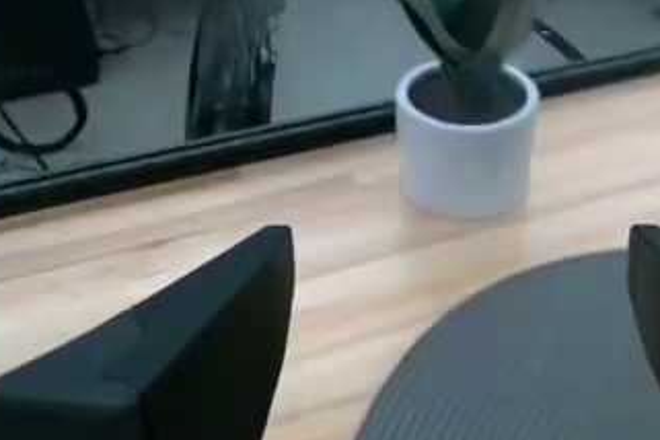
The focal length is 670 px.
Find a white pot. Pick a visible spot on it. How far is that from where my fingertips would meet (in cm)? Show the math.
Where the fingertips would meet: pixel (465, 260), depth ≈ 11.0 cm
White pot: pixel (465, 159), depth ≈ 42.2 cm
Forward = object depth − fingertip depth = 42.2 − 11.0 = 31.2 cm
Right of the fingertips ≈ 2.9 cm
Down from the fingertips ≈ -0.9 cm
Distance = √(forward² + right² + down²) = √(31.2² + 2.9² + (-0.9)²) = 31.3 cm
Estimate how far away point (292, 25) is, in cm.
269.7
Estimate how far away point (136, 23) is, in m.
2.67
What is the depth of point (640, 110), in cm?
55.9
